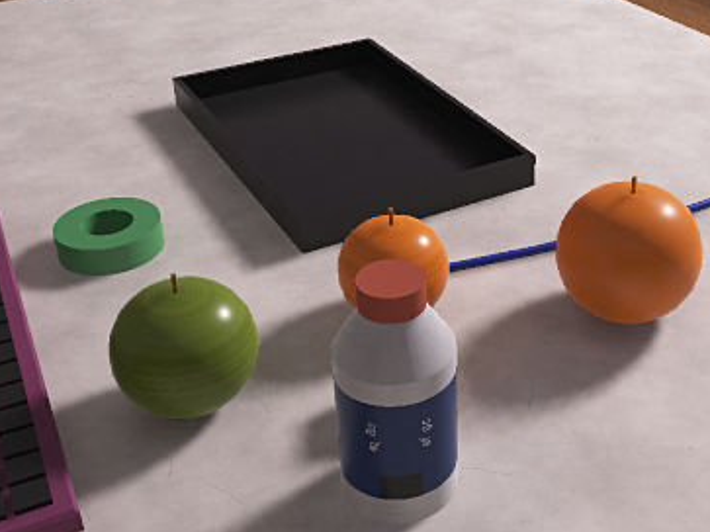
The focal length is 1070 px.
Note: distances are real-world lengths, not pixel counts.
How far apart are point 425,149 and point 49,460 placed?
378 mm

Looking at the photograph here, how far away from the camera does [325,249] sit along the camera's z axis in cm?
69.8

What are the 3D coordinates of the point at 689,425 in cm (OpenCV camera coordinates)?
(16.9, 8.1, 53.4)

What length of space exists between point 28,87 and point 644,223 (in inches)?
23.25

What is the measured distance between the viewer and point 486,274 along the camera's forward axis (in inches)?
26.02

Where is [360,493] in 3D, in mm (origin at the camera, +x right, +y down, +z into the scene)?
(4, 102, 495)

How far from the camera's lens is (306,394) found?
1.896 feet

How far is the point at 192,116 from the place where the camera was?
2.820ft

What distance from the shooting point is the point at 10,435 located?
0.542 meters

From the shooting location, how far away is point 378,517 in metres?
0.497

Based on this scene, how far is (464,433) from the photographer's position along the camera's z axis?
543 mm

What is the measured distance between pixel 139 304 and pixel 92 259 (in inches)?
5.87

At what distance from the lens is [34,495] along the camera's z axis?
507 millimetres

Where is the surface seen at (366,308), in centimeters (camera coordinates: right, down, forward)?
(0.5, 1.7, 45.2)

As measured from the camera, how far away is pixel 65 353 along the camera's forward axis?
2.045 ft
